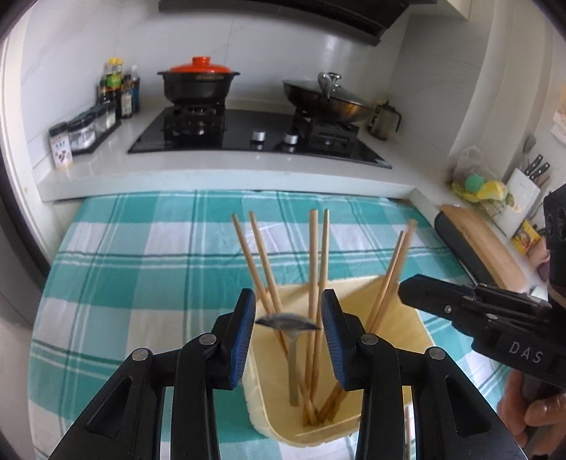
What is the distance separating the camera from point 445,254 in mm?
483

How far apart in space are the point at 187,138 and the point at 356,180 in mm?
445

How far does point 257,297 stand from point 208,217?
27.1 centimetres

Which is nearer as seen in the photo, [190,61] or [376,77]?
[190,61]

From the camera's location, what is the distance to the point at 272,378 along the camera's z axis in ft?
0.737

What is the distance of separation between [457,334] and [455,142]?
68.4 cm

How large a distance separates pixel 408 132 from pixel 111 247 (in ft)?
3.603

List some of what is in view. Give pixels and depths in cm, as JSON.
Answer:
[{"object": "white counter", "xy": [214, 169], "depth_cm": 44.1}, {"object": "orange-lidded pot", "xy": [198, 79], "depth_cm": 48.3}, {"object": "cream utensil holder", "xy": [397, 326], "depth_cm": 19.6}, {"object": "wooden cutting board", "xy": [482, 243], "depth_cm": 41.7}, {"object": "blurred metal spoon", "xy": [288, 321], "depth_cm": 11.3}, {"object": "lidded wok", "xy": [326, 96], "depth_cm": 54.6}]

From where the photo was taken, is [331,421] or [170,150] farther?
[170,150]

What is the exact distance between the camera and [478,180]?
58.1cm

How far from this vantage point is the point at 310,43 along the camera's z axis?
2.391 ft

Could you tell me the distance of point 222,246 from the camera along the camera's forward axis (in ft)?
1.210

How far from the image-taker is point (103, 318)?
22.4 centimetres

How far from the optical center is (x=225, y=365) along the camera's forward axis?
6.7cm

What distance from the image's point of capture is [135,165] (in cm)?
40.3

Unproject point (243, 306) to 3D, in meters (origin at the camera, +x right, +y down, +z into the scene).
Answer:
(-0.018, 0.035, 0.100)

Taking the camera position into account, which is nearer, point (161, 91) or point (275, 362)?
point (275, 362)

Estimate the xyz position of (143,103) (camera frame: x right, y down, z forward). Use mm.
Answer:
(-581, -533, 723)
